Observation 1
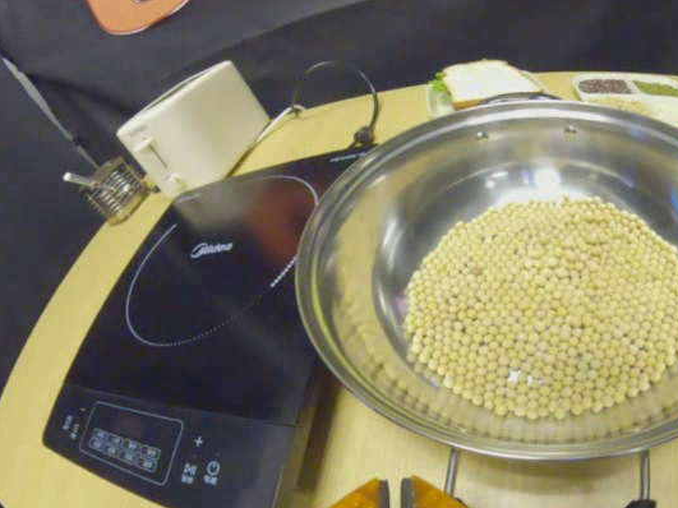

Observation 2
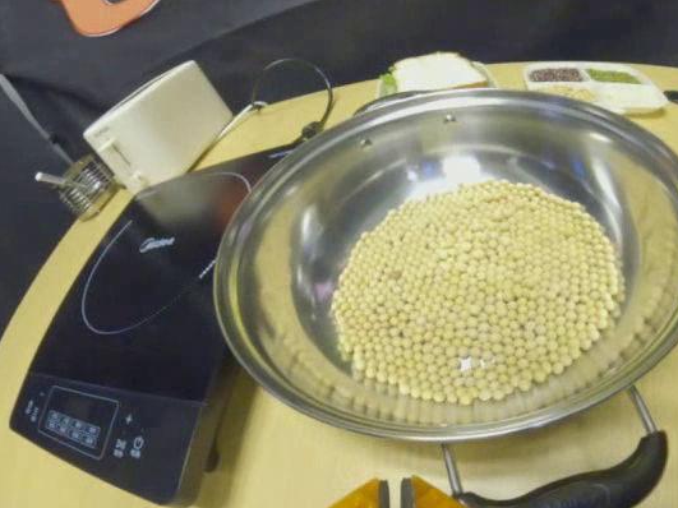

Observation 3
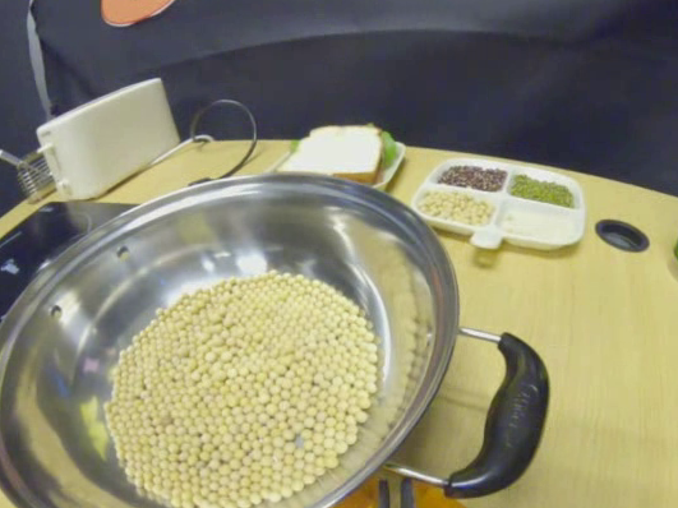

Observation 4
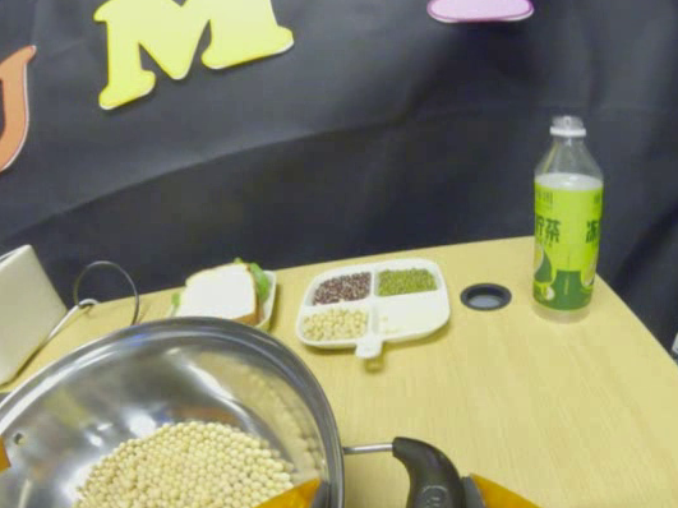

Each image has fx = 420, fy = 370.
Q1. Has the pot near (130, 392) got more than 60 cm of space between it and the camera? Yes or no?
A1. no

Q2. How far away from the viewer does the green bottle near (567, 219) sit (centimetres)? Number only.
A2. 29.4

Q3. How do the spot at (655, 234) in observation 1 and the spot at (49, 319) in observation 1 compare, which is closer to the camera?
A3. spot at (655, 234) in observation 1

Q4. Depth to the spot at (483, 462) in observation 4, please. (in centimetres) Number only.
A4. 22.2

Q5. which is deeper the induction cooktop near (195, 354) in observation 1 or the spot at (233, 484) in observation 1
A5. induction cooktop near (195, 354) in observation 1

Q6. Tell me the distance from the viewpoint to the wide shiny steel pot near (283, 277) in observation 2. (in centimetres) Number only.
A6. 26.8

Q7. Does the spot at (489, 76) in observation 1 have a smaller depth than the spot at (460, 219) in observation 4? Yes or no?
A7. yes

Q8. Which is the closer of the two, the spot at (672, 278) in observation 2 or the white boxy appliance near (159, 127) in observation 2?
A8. spot at (672, 278) in observation 2

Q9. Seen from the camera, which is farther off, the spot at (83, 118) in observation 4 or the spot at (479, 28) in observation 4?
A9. spot at (83, 118) in observation 4

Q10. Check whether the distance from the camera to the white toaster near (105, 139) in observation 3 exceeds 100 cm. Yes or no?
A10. no

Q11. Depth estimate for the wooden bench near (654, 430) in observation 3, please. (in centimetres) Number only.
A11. 15.5

